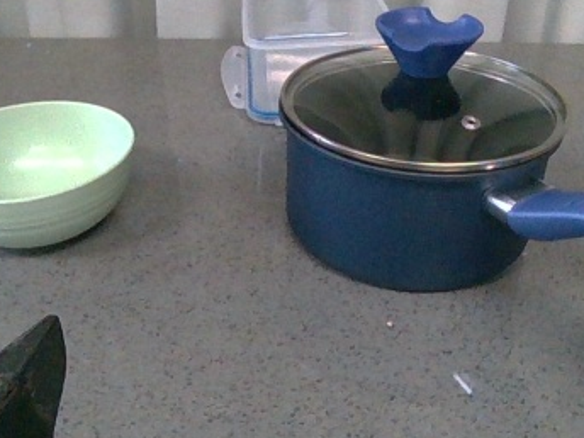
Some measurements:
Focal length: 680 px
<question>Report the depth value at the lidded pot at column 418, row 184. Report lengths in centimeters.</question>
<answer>Around 35.1 cm</answer>
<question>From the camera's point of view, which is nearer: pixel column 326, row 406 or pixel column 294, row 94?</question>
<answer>Pixel column 326, row 406</answer>
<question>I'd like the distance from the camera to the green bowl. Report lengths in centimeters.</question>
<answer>Around 48.1 cm</answer>
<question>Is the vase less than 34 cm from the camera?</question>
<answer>No vase in this image</answer>
